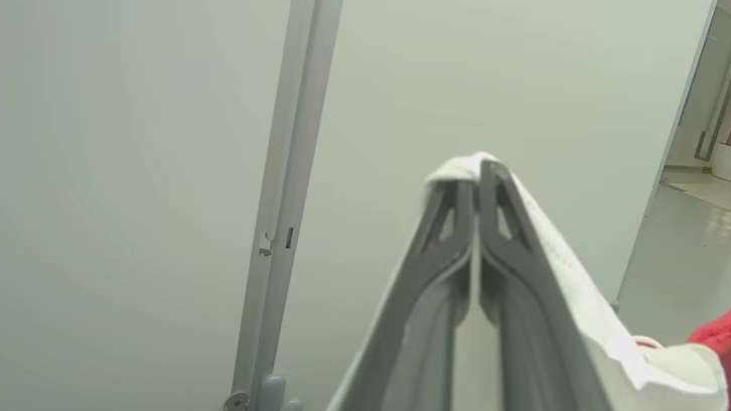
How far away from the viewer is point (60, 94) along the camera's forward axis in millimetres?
587

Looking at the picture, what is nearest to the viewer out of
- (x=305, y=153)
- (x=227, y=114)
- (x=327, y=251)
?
(x=227, y=114)

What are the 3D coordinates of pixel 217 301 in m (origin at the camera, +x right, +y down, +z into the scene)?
(-0.206, 0.135, 0.775)

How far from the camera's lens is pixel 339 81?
2.398ft

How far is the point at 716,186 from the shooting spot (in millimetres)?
3987

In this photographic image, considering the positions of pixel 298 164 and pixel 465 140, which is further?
pixel 465 140

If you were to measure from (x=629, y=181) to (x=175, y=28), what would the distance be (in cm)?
104.3

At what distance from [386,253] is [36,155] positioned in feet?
1.68

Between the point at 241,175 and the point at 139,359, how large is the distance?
28.5 cm

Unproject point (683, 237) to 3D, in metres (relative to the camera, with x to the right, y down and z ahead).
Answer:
(2.001, 0.220, 2.853)

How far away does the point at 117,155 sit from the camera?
64.0cm

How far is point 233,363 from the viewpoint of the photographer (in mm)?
827

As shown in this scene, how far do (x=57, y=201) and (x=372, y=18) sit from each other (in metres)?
0.45

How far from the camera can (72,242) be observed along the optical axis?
656 mm

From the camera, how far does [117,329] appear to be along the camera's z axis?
72.4 centimetres

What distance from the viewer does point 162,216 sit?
0.69 m

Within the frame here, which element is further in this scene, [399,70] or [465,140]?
[465,140]

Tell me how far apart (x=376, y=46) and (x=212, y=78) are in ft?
0.77

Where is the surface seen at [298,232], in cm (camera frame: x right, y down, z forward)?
(-9.9, 3.9, 80.1)

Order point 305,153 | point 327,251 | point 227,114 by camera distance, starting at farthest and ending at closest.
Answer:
point 327,251
point 305,153
point 227,114

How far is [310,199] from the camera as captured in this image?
2.589 feet

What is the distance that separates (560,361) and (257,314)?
30.99 inches

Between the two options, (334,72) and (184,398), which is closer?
(334,72)
